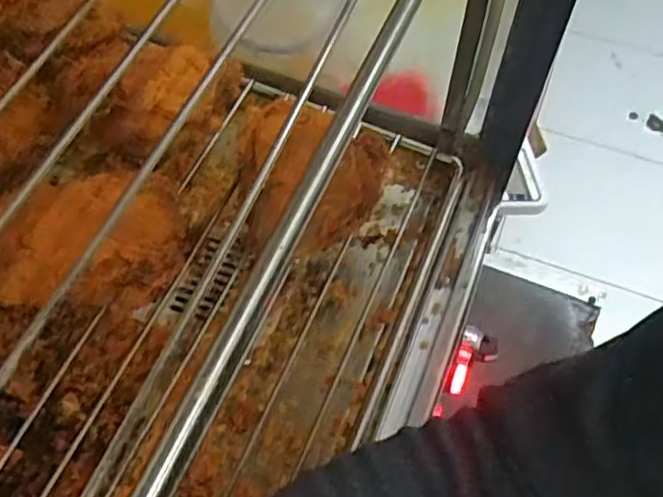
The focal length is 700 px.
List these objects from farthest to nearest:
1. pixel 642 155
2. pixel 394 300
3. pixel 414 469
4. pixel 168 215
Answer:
pixel 642 155
pixel 394 300
pixel 168 215
pixel 414 469

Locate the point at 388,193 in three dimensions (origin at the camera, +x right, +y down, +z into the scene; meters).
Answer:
(0.037, -0.035, 0.453)

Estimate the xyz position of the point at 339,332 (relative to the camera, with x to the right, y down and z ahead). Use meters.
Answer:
(0.005, 0.048, 0.406)

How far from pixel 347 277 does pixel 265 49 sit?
16.5cm

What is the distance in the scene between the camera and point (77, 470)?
364 mm

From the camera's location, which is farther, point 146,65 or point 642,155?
point 642,155

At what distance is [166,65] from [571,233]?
1446 millimetres

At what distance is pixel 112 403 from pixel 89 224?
0.350 feet

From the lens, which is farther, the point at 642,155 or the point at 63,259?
the point at 642,155

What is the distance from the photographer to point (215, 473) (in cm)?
36.2

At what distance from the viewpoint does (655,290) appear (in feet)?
5.750

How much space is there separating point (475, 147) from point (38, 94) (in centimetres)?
26.4

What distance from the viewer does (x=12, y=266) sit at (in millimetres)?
336

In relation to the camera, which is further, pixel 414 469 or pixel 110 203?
pixel 110 203

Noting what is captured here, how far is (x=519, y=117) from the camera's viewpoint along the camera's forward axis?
437 millimetres

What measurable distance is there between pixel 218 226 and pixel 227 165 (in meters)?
0.047

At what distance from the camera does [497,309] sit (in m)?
0.567

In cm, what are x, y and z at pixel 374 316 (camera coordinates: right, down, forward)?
(2.5, 4.0, 41.2)

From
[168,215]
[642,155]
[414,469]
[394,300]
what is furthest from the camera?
[642,155]

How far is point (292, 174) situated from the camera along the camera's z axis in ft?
1.209

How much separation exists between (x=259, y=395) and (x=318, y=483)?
0.138 m

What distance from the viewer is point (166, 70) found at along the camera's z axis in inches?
15.40

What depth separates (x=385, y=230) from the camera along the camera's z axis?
17.25 inches
